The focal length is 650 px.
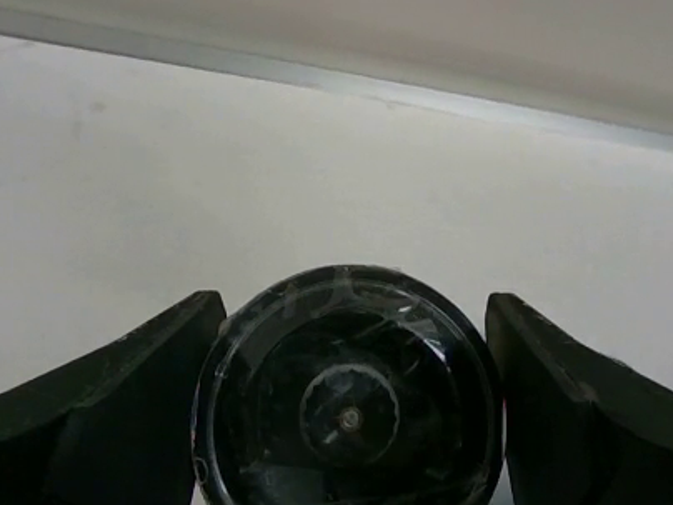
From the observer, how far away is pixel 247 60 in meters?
0.502

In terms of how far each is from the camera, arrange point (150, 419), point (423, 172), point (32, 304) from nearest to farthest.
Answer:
point (150, 419) → point (32, 304) → point (423, 172)

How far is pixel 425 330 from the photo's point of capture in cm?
12.5

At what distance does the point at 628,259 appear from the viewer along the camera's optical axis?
49.5 centimetres

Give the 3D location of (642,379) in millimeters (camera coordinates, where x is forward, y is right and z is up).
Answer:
(88, 43, -18)

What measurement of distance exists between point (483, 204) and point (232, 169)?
18.9 cm

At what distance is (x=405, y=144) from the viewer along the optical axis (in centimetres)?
49.7

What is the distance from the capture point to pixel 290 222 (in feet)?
1.498

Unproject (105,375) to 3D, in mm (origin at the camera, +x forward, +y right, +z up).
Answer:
(96, -33, -18)

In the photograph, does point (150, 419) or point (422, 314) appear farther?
point (422, 314)

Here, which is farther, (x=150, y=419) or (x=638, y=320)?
(x=638, y=320)

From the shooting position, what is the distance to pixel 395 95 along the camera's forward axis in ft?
1.682

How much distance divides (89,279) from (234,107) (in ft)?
0.528

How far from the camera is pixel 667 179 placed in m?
0.531

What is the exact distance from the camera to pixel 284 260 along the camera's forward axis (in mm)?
446

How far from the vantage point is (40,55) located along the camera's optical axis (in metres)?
0.473

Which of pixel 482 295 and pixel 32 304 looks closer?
pixel 32 304

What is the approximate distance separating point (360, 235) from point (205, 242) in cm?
10.7

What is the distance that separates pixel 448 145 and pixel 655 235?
0.183 meters

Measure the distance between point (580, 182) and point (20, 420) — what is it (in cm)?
50.0

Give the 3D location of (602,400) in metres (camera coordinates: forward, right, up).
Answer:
(0.081, 0.034, -0.019)

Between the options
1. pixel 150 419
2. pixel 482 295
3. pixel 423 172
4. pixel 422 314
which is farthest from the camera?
pixel 423 172

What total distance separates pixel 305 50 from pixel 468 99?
138 millimetres
